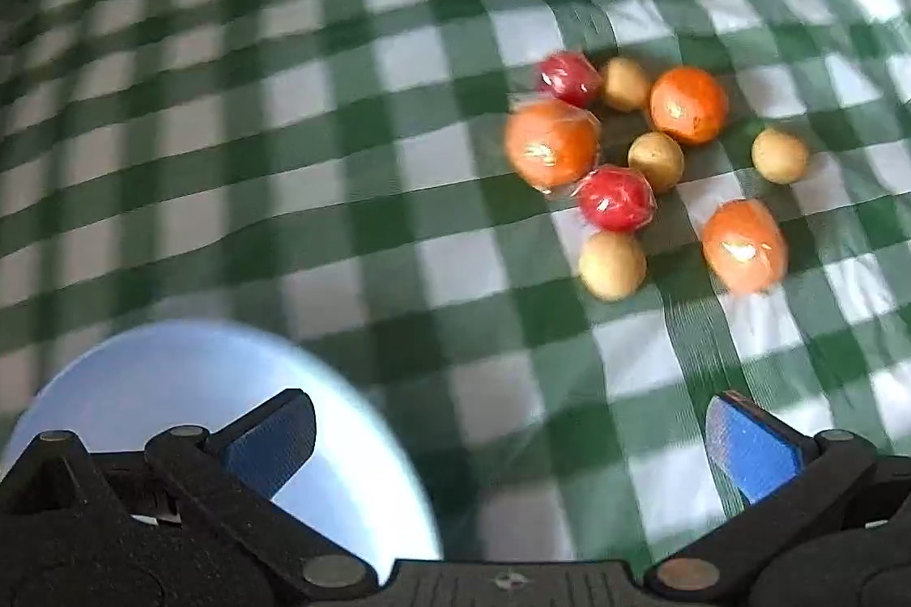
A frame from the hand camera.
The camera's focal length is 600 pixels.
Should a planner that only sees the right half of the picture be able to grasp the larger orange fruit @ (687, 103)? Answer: Yes
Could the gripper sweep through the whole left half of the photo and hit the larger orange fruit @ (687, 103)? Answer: No
